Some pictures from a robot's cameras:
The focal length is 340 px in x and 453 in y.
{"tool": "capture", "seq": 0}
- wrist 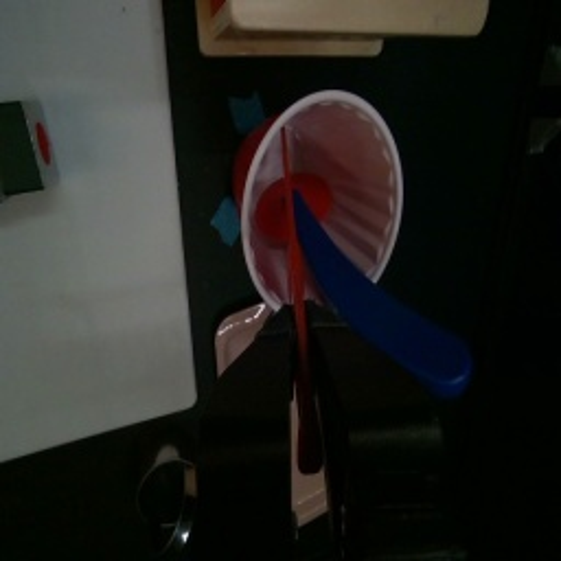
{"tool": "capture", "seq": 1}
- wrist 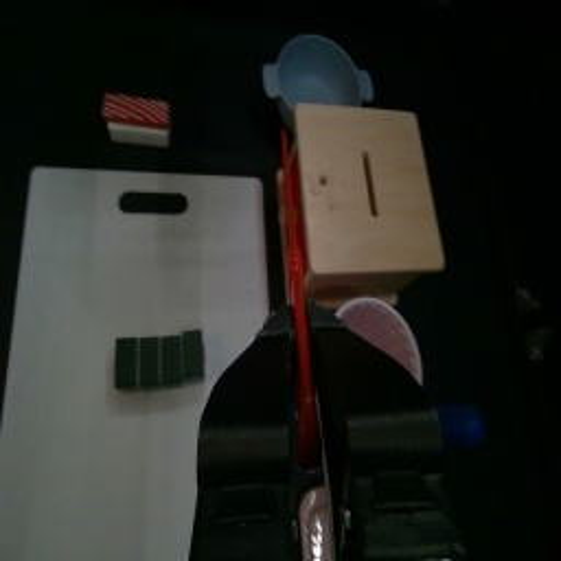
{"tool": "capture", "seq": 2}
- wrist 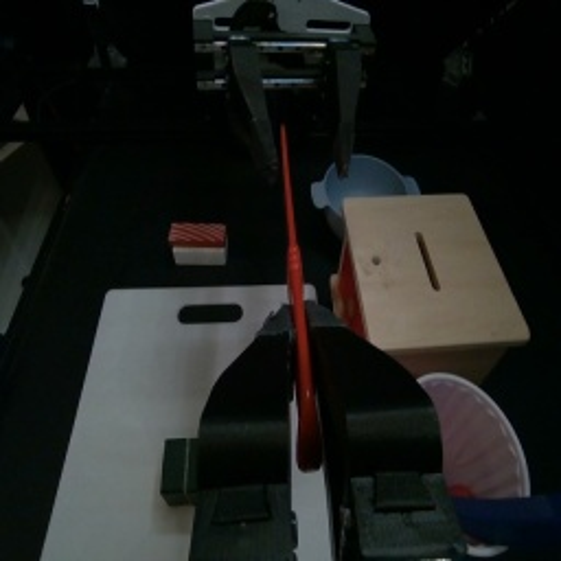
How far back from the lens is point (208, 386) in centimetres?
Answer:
38.6 cm
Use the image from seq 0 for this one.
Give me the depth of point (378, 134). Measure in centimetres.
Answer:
21.5 cm
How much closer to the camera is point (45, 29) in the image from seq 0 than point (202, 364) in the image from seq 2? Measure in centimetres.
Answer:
18.5 cm
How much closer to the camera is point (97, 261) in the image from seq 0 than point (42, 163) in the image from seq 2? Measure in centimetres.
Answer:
30.2 cm
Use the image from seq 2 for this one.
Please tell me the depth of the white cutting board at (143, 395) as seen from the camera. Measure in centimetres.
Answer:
37.7 cm
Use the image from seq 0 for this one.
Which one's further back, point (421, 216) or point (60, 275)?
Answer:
Point (421, 216)
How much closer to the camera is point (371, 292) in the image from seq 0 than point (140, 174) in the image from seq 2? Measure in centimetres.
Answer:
34.4 cm
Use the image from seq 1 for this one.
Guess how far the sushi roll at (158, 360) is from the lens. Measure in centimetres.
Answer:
35.5 cm
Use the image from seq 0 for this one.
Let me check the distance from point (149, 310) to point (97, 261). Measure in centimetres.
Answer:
5.0 cm
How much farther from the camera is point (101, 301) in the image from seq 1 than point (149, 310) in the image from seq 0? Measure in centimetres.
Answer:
9.2 cm
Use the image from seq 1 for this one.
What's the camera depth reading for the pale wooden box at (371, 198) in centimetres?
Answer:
37.5 cm
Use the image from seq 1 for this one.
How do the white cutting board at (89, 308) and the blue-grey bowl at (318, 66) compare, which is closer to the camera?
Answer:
The white cutting board
